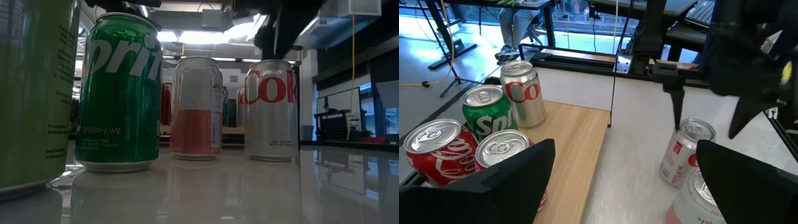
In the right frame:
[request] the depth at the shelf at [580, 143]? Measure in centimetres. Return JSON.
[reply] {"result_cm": 37.9}
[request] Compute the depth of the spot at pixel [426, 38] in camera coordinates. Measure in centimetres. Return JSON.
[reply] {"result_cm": 285.9}
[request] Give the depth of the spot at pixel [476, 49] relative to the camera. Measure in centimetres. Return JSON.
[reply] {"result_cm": 267.5}
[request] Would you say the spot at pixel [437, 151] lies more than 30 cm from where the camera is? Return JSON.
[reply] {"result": false}
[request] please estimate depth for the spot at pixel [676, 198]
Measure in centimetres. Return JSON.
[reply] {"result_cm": 27.9}
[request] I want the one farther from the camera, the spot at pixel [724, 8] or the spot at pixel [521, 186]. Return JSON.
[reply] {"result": "spot at pixel [724, 8]"}
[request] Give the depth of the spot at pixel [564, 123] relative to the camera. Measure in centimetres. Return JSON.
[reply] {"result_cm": 41.8}
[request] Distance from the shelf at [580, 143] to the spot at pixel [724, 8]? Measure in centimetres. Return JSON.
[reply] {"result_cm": 29.3}
